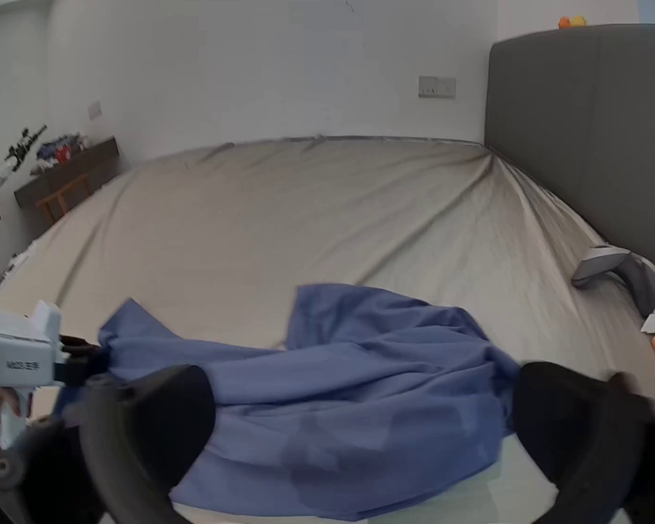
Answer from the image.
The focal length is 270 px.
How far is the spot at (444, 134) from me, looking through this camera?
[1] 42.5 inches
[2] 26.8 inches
1
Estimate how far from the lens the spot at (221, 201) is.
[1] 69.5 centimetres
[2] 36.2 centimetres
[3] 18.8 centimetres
1
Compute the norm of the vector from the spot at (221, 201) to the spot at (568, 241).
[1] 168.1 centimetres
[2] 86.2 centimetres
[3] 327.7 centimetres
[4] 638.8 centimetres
2
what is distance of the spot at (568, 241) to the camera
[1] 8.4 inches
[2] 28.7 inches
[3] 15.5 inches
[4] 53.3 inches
3
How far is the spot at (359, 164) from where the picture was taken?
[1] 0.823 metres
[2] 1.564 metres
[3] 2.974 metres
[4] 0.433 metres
1
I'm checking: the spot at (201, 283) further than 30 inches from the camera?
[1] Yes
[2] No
2
